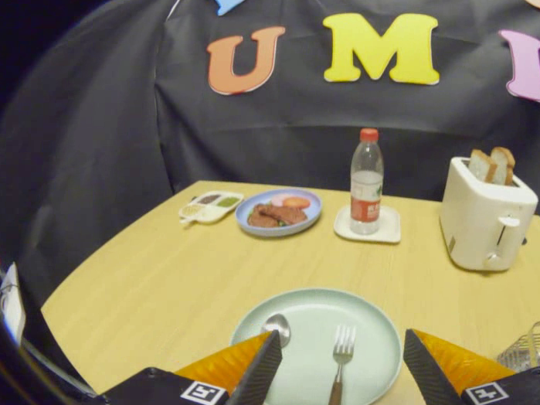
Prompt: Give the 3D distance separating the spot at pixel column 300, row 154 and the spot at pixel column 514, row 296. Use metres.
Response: 0.743 m

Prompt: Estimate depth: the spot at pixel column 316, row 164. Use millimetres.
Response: 800 mm

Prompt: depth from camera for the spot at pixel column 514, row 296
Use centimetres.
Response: 22.2 cm

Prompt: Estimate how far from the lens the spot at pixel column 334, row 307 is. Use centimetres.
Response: 30.0 cm

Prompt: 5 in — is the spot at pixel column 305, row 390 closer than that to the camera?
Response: no

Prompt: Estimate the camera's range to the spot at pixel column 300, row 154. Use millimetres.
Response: 811 mm

